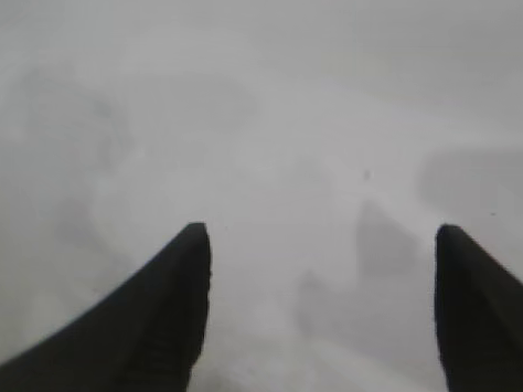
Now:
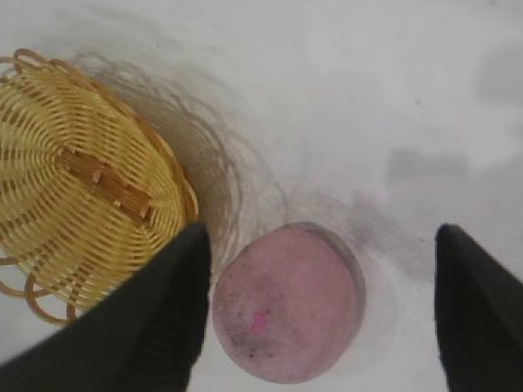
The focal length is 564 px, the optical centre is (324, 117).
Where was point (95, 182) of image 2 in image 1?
out of view
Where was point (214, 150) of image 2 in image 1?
hidden
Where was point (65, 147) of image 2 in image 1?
out of view
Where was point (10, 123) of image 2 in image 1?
out of view
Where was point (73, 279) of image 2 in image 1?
out of view
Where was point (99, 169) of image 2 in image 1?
out of view
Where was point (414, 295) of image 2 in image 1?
out of view
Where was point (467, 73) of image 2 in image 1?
[349, 241]
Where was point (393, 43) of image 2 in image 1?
[280, 215]
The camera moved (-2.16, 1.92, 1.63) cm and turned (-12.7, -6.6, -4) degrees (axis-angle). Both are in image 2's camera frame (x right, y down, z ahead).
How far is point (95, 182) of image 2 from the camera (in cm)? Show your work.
Same point in image 1: out of view, so can't triangulate
Depth by eye ≈ 30.9 cm
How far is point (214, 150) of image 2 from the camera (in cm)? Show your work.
Same point in image 1: hidden, so can't triangulate
Depth by eye ≈ 28.8 cm
